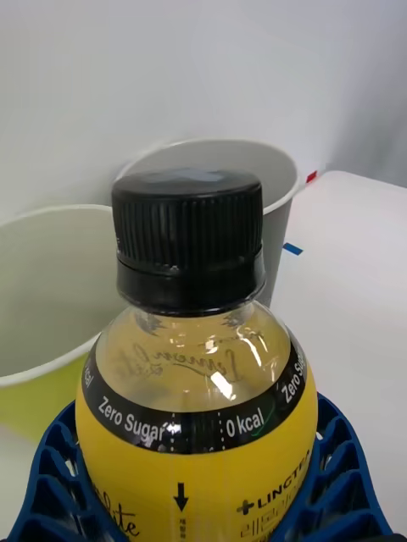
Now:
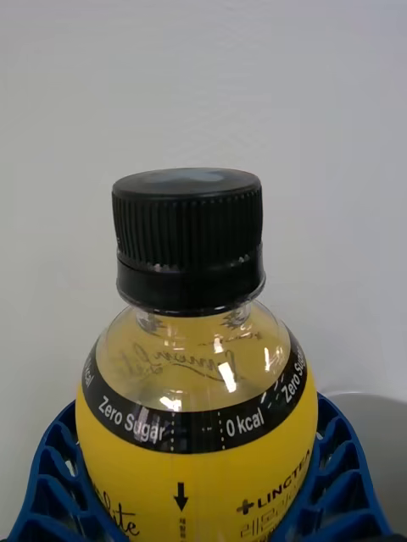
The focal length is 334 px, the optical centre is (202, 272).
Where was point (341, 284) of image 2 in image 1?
[163, 28]
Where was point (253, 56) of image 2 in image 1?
out of view
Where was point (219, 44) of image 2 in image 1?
out of view
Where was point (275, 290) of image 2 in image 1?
[89, 27]
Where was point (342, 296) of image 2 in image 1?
[167, 43]
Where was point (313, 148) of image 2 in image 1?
out of view
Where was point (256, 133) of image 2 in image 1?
out of view
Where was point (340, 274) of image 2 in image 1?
[159, 16]
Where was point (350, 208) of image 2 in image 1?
out of view
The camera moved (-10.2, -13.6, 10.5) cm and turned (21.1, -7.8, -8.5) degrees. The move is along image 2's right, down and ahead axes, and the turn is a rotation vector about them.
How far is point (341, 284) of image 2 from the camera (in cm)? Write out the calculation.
In image 1: (163, 28)
Lens distortion: small
Without the rotation = (163, 28) rotated by (-21.1, 7.8, 8.5) degrees = (234, 183)
Disparity in x = 234 - 341 = -107 px
Pixels from centre = 234 - 202 = 32 px
Depth = (focal length * move right - pixels from centre * move ahead) / disparity = (334 * (-10.2) - 32 * 10.5) / (-107) = (-3406.8 - 336) / (-107) = -3742.8 / (-107) = 35.0 cm
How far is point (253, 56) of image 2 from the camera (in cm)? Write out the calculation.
In image 1: out of view, so can't triangulate
Estimated depth: about 25.6 cm
